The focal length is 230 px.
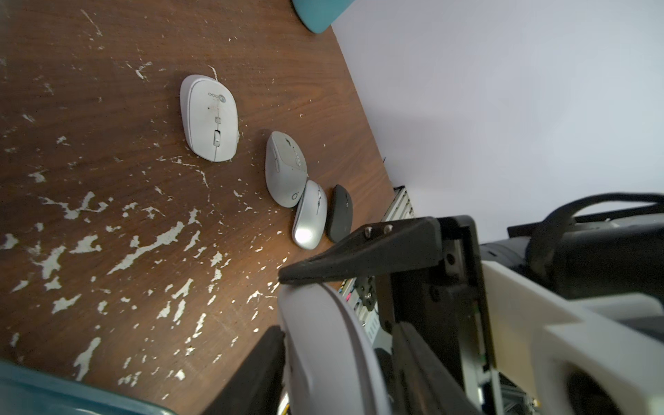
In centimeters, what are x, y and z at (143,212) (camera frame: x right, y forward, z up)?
(-17.8, 21.7, -0.7)

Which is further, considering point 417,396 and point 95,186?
point 95,186

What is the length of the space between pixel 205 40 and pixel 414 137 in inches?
20.90

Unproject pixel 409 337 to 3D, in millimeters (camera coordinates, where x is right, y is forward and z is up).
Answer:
(25, 76, -40)

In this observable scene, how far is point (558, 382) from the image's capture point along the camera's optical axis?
69 mm

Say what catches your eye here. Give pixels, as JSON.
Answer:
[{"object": "mouse", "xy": [323, 345]}]

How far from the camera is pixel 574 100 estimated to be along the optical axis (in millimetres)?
508

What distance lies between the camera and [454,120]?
1.985ft

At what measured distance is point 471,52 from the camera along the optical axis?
528 mm

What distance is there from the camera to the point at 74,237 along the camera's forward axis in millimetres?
181

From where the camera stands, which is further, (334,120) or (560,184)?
(560,184)

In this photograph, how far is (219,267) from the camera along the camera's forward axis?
26.2cm

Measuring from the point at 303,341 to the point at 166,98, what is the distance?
28.7 centimetres

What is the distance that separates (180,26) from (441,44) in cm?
52.6

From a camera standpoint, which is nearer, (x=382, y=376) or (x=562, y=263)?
(x=382, y=376)

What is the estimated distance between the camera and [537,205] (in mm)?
637

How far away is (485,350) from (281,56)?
46.5 centimetres

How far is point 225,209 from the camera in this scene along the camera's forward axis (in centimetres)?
28.1
